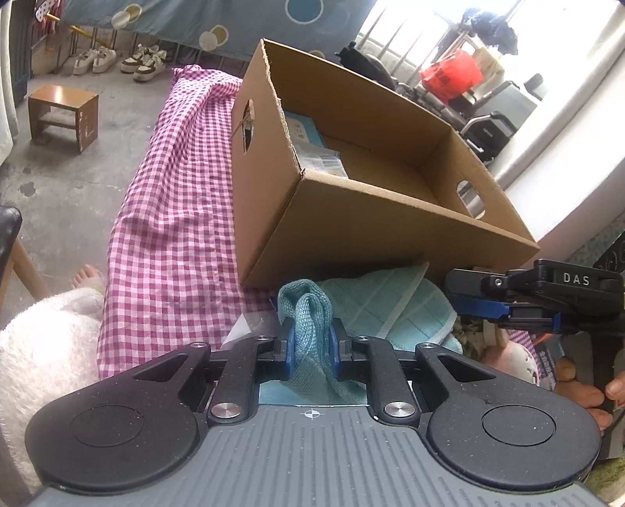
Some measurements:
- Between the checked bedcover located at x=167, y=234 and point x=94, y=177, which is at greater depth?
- Point x=94, y=177.
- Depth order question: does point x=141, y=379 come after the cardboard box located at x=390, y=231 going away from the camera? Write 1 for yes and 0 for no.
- 0
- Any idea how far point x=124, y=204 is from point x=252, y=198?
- Around 11.2cm.
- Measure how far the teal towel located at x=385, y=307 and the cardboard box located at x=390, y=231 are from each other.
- Around 5.1cm.
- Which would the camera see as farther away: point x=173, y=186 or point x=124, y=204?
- Point x=173, y=186.
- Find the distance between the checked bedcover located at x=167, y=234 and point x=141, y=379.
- Around 15.9cm.
